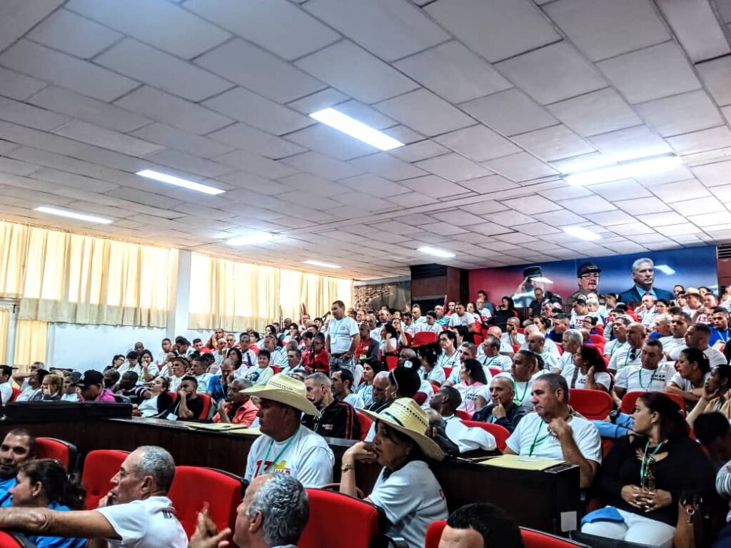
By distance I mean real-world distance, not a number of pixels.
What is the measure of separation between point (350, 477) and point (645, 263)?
1135cm

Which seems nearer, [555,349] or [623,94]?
[623,94]

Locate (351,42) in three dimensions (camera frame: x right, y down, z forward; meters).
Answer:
(-0.10, -1.64, 4.02)

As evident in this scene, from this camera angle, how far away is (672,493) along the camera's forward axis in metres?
2.29

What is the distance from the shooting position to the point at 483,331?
33.5 ft

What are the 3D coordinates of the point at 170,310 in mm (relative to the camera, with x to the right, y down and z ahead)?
(-4254, 804, 12414)

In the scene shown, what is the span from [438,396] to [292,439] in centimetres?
159

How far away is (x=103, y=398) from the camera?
6.17 m

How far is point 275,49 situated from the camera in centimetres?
414

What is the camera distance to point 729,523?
2.01 metres

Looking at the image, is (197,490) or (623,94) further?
(623,94)

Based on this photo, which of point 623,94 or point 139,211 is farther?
point 139,211

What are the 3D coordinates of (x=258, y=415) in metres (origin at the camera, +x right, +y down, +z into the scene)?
(-0.53, 0.70, 2.80)

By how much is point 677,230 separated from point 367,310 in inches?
315

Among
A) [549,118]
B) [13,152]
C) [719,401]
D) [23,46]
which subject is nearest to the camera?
[719,401]

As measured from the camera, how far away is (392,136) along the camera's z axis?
5754mm

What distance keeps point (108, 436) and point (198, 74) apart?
2806 mm

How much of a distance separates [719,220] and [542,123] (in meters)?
5.61

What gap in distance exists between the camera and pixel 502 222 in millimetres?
9445

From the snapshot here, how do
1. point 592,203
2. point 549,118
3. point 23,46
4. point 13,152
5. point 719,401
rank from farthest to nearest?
point 592,203 > point 13,152 > point 549,118 > point 23,46 > point 719,401

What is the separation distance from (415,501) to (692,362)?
3.08m

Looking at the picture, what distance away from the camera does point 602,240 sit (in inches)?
423

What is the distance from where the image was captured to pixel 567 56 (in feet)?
13.5
